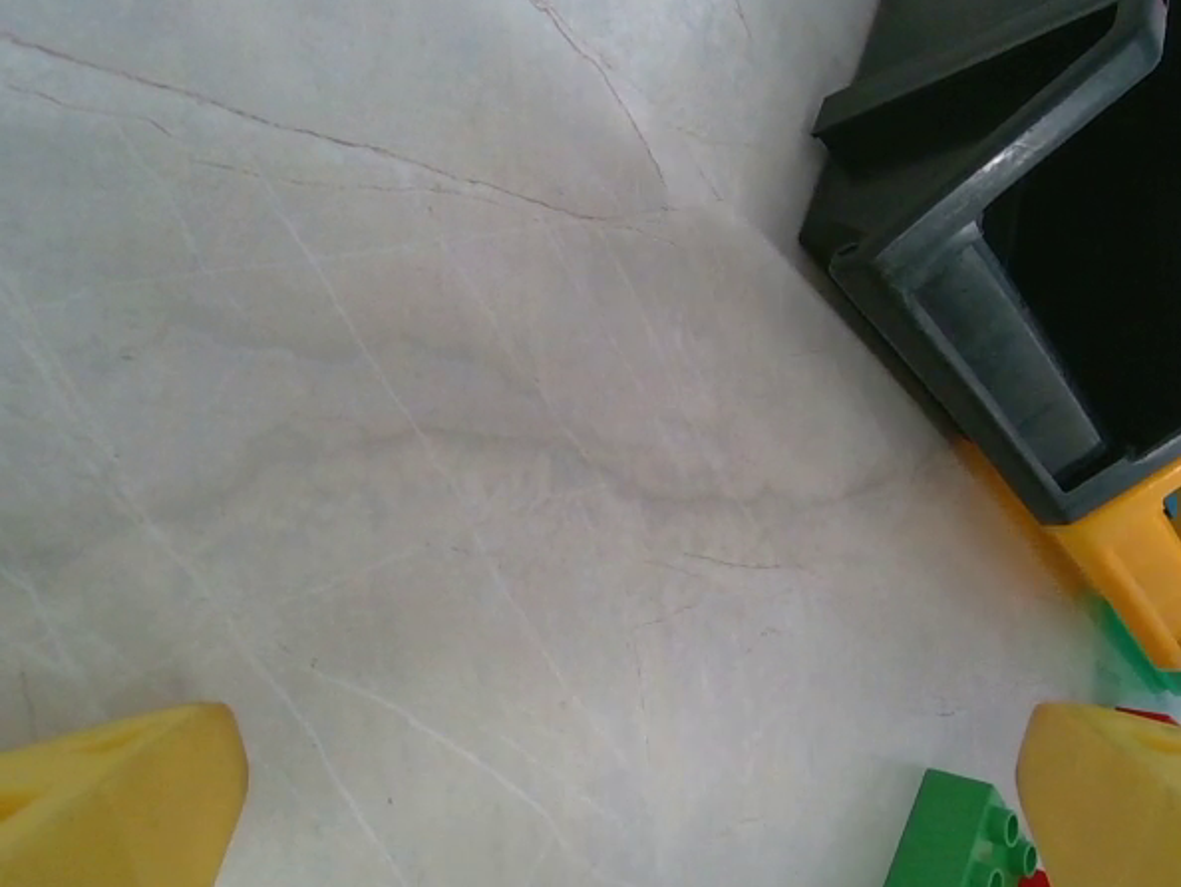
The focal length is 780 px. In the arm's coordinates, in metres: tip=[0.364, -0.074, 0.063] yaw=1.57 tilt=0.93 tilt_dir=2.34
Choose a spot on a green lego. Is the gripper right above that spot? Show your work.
Green lego: pixel (961, 858)
Spot straight below the gripper: (440, 701)
Offset right in the picture ≈ 0.144 m
Offset up in the picture ≈ -0.057 m
Picture right, in the arm's axes = (cos(yaw), sin(yaw)) = (cos(1.57), sin(1.57)) = (0.001, 1.000)
Picture up, in the arm's axes = (-sin(yaw), cos(yaw)) = (-1.000, 0.001)
Move = offset right · picture right + offset up · picture up = 0.144 · (0.001, 1.000) + (-0.057) · (-1.000, 0.001) = (0.057, 0.144) m
New position = tip + move = (0.364, -0.074) + (0.057, 0.144) = (0.421, 0.070) m
Length of the move = √(0.057² + 0.144²) = 0.155 m
Lined up (within 0.02 m)? 0.155 ≥ 0.02, so no
